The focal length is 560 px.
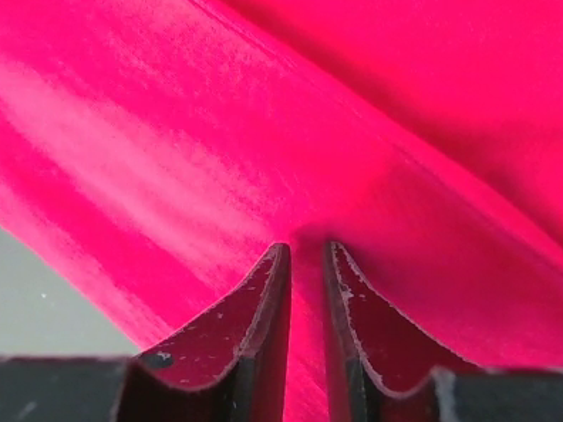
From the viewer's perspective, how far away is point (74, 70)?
0.178 metres

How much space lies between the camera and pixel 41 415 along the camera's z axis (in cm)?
3.3

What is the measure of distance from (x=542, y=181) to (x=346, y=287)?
2.22 inches

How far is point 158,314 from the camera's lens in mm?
184

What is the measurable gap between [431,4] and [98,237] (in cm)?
13.0

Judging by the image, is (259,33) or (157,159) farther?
(157,159)

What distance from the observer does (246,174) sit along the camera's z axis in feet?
0.521

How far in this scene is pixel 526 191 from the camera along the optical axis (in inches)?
5.09

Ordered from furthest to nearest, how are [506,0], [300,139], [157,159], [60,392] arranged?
[157,159] → [300,139] → [506,0] → [60,392]

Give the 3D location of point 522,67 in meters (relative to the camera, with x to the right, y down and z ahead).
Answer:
(0.055, -0.033, 0.122)

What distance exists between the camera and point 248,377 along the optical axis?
7.0 cm

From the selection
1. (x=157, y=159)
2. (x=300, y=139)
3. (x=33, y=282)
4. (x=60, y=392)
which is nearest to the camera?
(x=60, y=392)

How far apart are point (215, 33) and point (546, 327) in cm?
11.5

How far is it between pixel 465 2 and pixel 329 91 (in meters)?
0.040

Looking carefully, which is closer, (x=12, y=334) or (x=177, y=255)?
(x=177, y=255)

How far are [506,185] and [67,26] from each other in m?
0.140

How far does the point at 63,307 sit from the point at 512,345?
15.1 cm

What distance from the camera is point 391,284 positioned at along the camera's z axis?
0.483 feet

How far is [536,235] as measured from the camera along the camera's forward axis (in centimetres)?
12.8

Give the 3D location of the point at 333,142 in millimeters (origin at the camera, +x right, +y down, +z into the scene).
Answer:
(14, -18, 144)

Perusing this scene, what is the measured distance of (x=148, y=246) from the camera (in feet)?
0.607

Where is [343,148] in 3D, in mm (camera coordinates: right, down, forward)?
(16, -16, 143)
